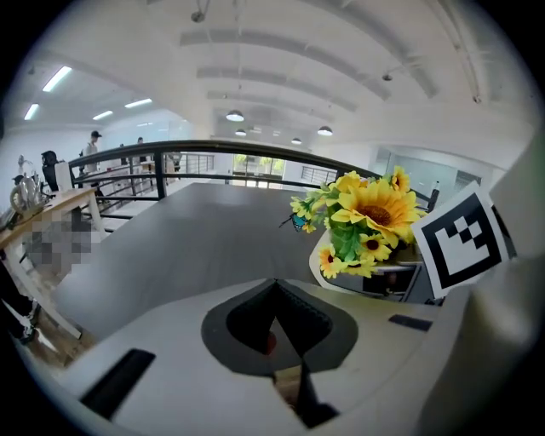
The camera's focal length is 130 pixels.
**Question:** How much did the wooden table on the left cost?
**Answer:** Can't tell from the photo.

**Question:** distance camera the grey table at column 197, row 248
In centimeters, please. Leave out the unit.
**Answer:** 24.2

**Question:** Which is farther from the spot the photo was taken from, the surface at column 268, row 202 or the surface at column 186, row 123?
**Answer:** surface at column 186, row 123

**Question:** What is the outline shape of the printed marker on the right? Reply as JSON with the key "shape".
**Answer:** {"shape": "square"}

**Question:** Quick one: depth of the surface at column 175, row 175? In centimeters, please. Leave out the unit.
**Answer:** 77.4

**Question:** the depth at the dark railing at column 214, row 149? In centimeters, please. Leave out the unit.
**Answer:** 72.5

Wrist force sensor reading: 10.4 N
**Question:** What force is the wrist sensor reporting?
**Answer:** The wrist sensor is reporting 10.4 N.

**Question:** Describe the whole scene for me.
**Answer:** A wide-angle view shows a large, bright indoor space with a white ceiling, hanging lamps and a dark railing. A grey surface lies ahead, with a bunch of yellow flowers and a black-and-white marker on the right. A gripper is at the bottom, and a wooden table and a person in a cap can be seen on the left.

